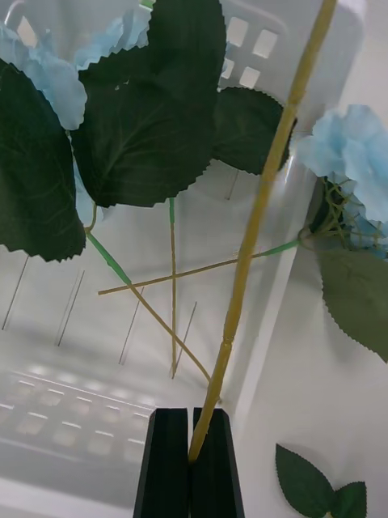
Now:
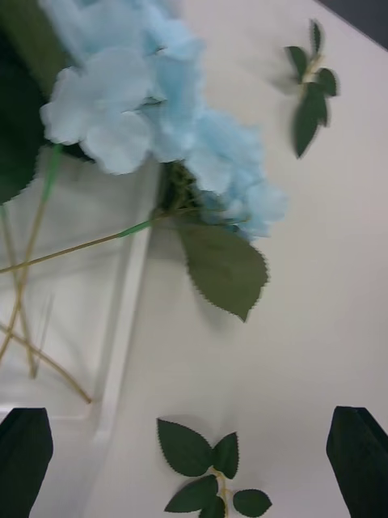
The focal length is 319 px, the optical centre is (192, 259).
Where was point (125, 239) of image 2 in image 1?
[270, 258]
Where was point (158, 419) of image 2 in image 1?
[277, 445]
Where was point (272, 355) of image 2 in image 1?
out of view
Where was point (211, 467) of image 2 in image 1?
[328, 513]
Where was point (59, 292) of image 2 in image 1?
[205, 300]
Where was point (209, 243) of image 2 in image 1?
[358, 271]
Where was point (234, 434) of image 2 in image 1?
[363, 483]
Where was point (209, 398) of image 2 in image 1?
[333, 436]
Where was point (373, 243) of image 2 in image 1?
out of view
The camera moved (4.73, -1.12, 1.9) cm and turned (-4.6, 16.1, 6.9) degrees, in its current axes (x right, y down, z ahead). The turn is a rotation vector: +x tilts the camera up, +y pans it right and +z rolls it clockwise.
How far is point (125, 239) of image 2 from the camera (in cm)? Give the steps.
Same point in image 1: (270, 258)
Lens distortion: small
Without the rotation = (270, 258) rotated by (4.6, -16.1, -6.9) degrees = (177, 229)
Shift in x = 177 − 125 = 52 px
Pixels from centre = 177 − 192 = -15 px
Depth = (focal length × move right − pixels from centre × move ahead) / shift = (319 × 4.73 − (-15) × 1.9) / 52 = (1508.87 − (-28.5)) / 52 = 1537.37 / 52 = 29.6 cm
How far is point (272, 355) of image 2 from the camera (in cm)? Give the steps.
Same point in image 1: out of view, so can't triangulate
Depth ≈ 37.6 cm
